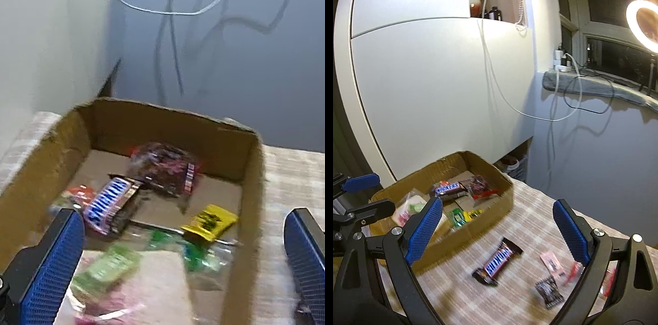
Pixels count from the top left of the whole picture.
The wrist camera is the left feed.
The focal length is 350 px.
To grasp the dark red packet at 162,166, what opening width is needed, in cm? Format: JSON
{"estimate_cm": 6.1}
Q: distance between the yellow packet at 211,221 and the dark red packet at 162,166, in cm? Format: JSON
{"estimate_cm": 6.2}
